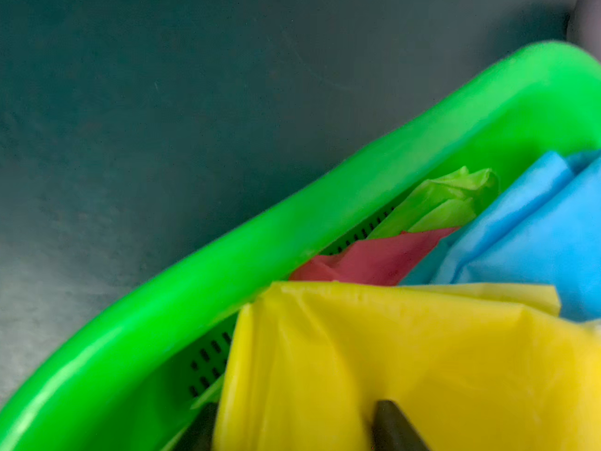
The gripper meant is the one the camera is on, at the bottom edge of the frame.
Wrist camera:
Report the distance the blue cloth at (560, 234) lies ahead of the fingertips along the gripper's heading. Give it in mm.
About 62mm.
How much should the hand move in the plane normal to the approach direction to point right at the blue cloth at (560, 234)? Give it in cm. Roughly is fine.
Right by 11cm; up by 3cm.
